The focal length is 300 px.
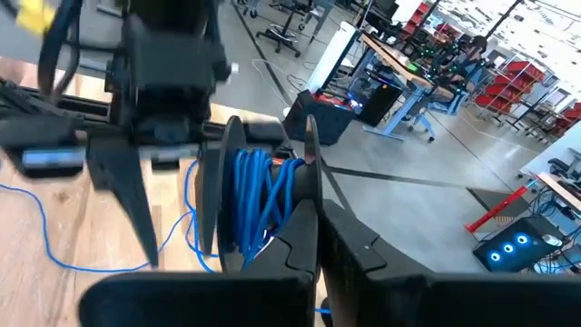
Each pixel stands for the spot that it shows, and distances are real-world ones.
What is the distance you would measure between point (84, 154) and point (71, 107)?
0.429 metres

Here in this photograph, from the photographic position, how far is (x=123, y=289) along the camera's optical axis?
33 mm

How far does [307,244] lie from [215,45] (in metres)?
0.174

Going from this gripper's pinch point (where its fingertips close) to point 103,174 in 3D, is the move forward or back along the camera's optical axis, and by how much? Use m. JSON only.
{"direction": "forward", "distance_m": 0.085}

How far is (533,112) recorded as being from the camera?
15.892ft

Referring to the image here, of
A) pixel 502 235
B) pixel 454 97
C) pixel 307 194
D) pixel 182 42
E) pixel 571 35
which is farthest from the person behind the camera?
pixel 571 35

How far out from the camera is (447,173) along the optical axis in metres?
3.305

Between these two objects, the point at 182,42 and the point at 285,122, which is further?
the point at 285,122

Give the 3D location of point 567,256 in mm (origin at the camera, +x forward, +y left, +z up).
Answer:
(2290, -2215, -771)

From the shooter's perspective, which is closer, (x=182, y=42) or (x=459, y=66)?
(x=182, y=42)

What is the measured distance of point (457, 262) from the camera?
7.009 ft

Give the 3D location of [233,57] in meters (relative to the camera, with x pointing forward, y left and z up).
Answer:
(3.033, 0.588, 1.070)

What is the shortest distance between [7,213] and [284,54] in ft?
12.088

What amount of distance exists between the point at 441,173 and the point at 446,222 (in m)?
0.903

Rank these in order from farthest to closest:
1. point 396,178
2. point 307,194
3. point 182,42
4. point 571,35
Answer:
point 571,35 → point 396,178 → point 182,42 → point 307,194

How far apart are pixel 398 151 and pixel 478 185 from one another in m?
1.173

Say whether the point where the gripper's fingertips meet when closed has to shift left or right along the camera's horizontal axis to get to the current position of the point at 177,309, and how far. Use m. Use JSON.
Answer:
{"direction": "left", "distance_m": 0.024}

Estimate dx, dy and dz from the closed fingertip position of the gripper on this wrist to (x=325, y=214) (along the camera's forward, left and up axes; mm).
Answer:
(-22, 0, 2)

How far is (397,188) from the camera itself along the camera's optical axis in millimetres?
2548

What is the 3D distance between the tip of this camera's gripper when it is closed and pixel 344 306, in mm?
43

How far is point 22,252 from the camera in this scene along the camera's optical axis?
345 millimetres

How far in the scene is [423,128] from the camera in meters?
4.072

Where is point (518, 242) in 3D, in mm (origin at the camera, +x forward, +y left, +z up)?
(2051, -1636, -594)

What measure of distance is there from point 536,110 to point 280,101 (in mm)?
4693

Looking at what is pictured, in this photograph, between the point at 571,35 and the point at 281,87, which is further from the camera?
the point at 571,35

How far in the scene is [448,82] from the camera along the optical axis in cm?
311.4

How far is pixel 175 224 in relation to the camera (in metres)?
0.464
